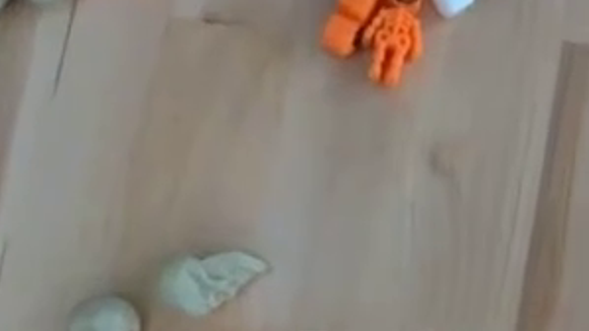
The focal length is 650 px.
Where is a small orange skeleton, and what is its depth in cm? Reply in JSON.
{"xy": [391, 34], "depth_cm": 20.4}
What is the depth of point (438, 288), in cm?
20.9
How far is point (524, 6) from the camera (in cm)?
21.3
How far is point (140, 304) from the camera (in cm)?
21.2
